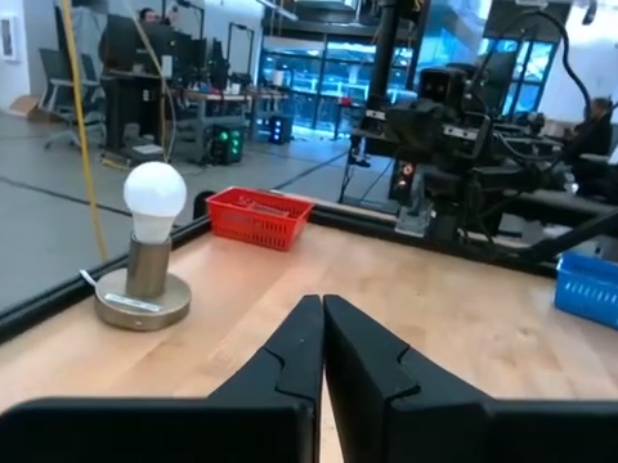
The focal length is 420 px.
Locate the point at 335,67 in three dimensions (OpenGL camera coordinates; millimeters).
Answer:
(271, 1729, -4435)

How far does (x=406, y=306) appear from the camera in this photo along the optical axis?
53.2cm

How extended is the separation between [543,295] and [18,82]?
602.9cm

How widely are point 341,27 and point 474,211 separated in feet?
13.620

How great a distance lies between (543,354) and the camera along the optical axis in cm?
47.3

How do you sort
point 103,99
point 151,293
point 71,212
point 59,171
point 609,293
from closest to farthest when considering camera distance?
point 151,293 → point 609,293 → point 71,212 → point 59,171 → point 103,99

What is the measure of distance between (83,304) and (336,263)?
13.75 inches

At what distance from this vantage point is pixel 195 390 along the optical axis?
1.095ft

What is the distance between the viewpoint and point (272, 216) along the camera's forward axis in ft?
2.064

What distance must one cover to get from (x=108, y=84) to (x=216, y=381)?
159.76 inches

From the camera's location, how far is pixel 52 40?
4.647 meters

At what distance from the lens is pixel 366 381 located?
0.069 metres

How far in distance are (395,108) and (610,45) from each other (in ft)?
15.502

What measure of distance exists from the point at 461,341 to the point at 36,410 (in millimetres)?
490

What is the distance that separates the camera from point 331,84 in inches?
177.00

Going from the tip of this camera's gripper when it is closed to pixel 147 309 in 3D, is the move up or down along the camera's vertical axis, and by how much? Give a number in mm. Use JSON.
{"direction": "down", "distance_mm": 56}

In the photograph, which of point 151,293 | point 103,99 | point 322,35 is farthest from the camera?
point 322,35

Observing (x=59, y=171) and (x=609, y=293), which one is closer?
(x=609, y=293)

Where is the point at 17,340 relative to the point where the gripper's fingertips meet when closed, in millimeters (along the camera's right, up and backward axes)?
(-264, -77, -243)

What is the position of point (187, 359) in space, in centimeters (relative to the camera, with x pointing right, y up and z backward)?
(-11.0, -11.6, -36.9)

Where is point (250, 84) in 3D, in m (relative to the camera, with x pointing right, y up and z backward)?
(-0.633, 1.579, -4.447)

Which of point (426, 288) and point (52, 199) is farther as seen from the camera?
point (52, 199)

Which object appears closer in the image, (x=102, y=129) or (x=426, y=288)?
(x=426, y=288)

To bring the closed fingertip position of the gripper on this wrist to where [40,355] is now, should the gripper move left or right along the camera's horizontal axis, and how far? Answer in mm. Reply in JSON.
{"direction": "left", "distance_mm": 233}

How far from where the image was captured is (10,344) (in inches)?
13.60

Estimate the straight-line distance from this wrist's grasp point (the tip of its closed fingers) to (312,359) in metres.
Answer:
0.040

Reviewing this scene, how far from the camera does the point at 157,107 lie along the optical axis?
13.186 ft
